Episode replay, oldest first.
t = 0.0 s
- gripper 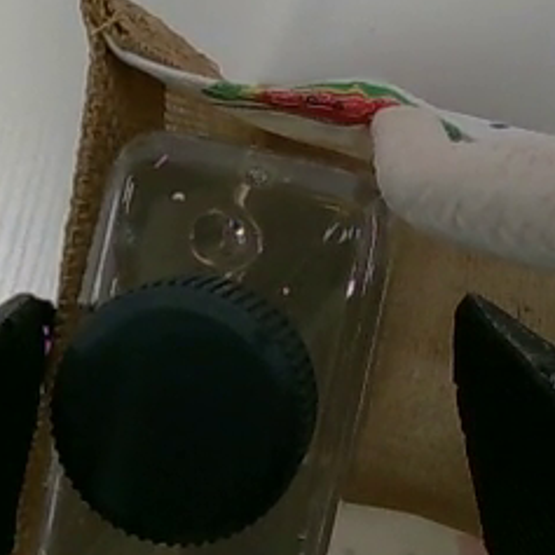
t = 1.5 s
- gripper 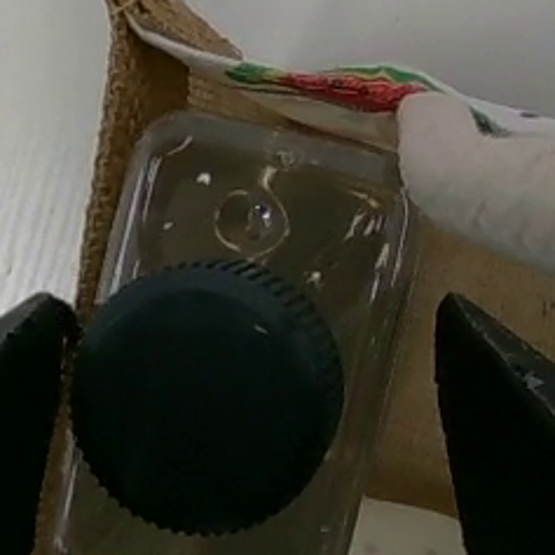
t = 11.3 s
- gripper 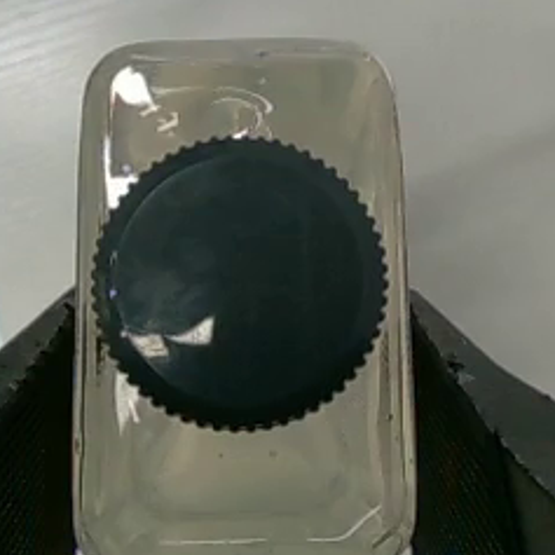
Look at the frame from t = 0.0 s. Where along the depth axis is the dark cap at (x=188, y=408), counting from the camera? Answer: 11.7 cm
